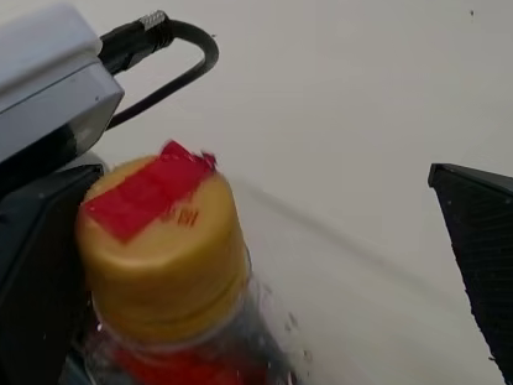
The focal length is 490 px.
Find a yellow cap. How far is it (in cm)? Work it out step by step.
Position in the image: (167, 284)
Endpoints: (89, 286), (243, 244)
Size in the image = √((243 − 89)² + (286 − 244)²) = 160 px
Physical size ≈ 2.9 cm
Distance from the camera = focal length × physical size ÷ size in the image = 490 × 2.9 ÷ 160 = 8.9 cm
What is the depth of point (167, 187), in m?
0.091
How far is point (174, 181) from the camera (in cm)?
9.2
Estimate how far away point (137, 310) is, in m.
0.085
